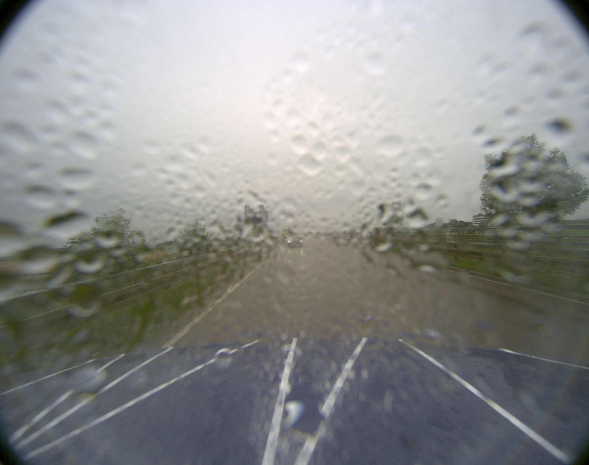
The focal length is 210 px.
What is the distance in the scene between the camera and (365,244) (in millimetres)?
20265

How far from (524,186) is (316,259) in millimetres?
12102

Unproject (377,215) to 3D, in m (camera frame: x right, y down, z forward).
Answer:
(13.57, -3.22, 34.15)

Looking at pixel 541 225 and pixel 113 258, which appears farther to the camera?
pixel 541 225

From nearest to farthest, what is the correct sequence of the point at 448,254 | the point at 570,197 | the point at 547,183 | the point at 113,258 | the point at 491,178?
1. the point at 448,254
2. the point at 113,258
3. the point at 570,197
4. the point at 547,183
5. the point at 491,178

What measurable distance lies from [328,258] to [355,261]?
1790 mm

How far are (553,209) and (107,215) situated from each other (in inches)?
909

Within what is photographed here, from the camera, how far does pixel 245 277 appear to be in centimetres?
822

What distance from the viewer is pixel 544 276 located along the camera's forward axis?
553 cm

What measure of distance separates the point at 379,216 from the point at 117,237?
109 feet

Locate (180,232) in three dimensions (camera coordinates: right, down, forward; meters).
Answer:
(-13.23, -0.25, 23.85)

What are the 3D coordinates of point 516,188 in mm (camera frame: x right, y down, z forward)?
(12556, -2624, 11776)

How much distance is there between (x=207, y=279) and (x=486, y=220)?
16717 millimetres

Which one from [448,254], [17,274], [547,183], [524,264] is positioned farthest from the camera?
[17,274]

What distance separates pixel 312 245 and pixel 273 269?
17.1 meters

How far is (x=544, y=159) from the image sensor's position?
37.4 feet

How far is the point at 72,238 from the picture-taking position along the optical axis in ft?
27.9

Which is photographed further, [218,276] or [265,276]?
[265,276]

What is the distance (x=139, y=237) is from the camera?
1055 cm

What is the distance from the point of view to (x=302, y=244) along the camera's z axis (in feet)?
85.8

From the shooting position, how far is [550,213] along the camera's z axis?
11252 millimetres

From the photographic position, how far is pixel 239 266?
9835 millimetres

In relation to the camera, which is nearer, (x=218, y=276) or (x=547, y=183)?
(x=218, y=276)
